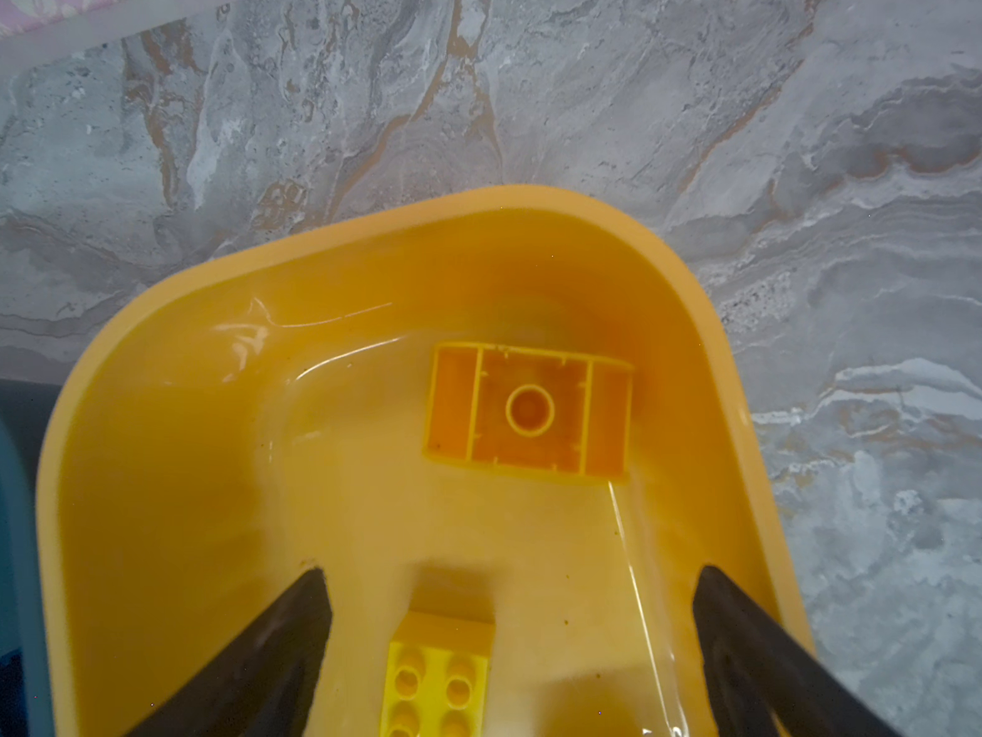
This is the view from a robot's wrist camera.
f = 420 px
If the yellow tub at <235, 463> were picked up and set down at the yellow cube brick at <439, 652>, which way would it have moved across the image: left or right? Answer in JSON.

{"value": "right"}

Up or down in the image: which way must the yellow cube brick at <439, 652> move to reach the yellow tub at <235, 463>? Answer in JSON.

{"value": "up"}

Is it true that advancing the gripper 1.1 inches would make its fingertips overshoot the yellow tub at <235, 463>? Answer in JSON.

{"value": false}

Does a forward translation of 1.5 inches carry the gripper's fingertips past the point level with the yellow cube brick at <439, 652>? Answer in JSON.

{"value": true}

